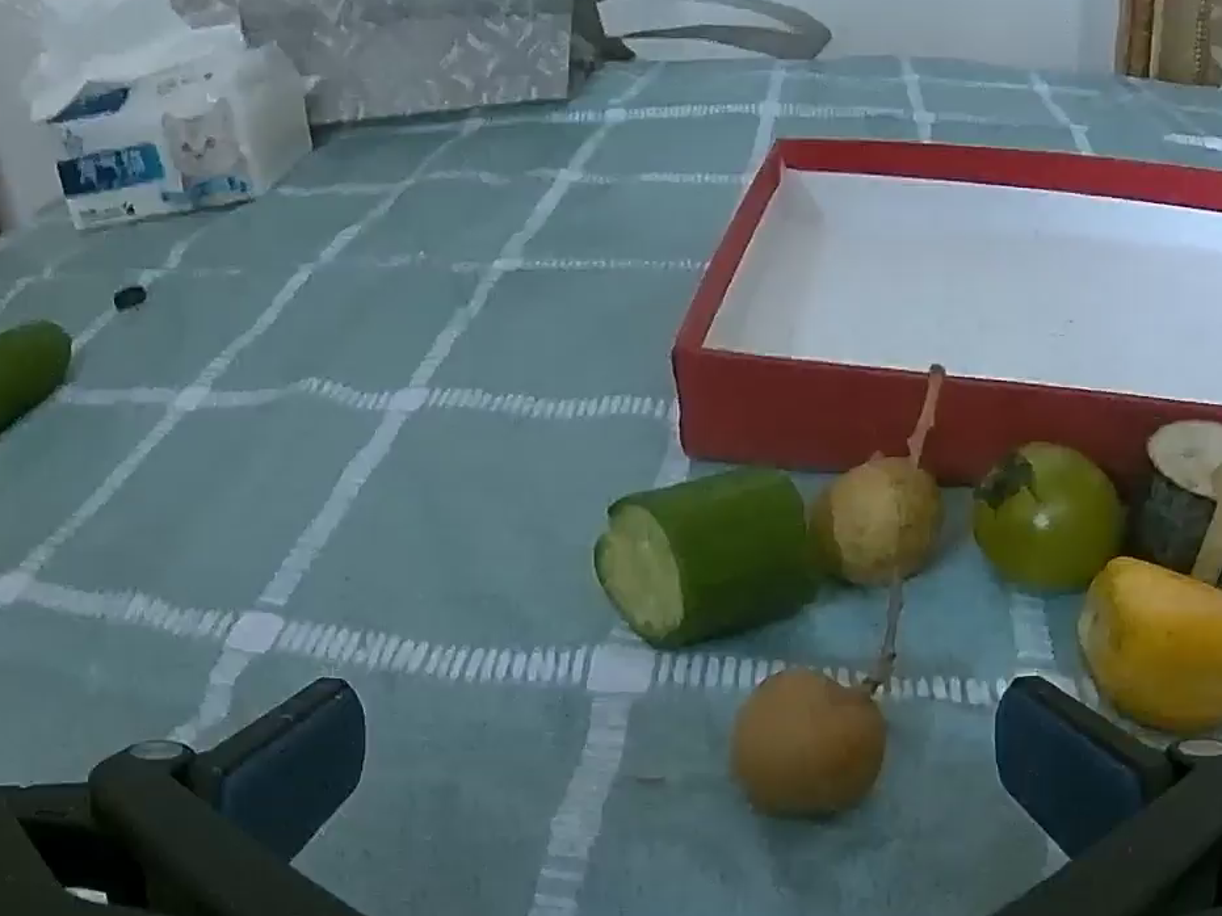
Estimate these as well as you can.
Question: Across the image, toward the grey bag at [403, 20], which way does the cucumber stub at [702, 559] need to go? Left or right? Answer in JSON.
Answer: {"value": "left"}

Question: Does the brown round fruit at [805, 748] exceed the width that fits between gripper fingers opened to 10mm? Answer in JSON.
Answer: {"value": true}

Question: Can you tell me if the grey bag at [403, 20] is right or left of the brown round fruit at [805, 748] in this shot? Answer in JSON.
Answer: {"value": "left"}

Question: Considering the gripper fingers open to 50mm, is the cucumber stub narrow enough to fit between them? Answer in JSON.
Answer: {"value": true}

